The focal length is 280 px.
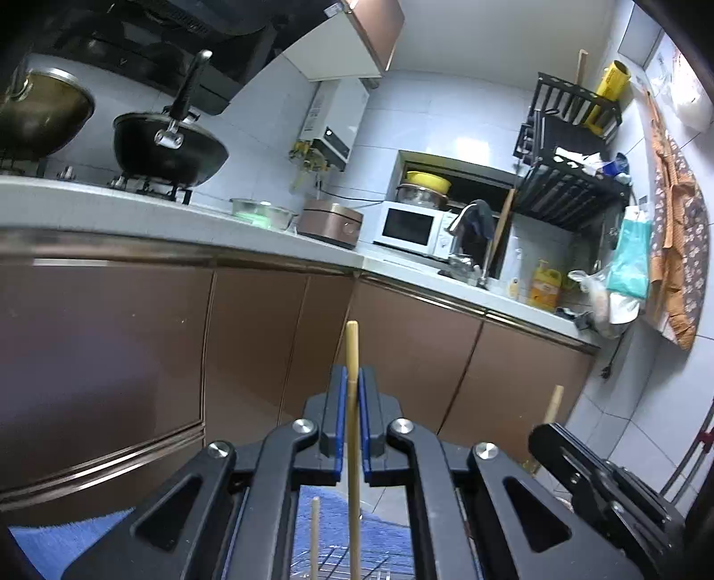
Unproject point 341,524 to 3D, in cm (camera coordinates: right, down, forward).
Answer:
(-1.5, 29.4, 26.9)

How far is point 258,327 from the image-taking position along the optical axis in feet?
1.770

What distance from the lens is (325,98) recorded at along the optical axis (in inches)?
43.10

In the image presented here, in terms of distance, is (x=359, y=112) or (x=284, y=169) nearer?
(x=284, y=169)

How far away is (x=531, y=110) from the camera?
77.8 centimetres

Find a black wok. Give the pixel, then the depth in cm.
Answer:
(170, 152), 38.9 cm

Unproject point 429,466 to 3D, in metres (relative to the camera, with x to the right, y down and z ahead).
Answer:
(0.020, 0.044, 0.061)

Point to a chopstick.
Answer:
[353,428]

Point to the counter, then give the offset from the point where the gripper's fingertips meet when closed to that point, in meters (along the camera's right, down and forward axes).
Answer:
(134,210), offset (-0.252, -0.139, 0.097)

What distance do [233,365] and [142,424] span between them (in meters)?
0.227

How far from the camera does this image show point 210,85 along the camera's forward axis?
58.9 centimetres

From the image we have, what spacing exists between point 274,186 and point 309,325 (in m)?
0.787

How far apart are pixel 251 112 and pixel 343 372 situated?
1184mm

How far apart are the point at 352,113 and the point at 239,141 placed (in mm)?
700

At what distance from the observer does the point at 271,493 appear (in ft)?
0.177

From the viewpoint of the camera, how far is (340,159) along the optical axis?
1.335 meters

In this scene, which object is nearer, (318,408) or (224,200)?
(318,408)

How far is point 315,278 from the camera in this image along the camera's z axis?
2.286 ft

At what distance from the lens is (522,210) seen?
1137 millimetres

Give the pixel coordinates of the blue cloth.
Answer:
(40,544)

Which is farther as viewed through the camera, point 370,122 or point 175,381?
point 370,122

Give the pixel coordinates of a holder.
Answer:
[348, 567]
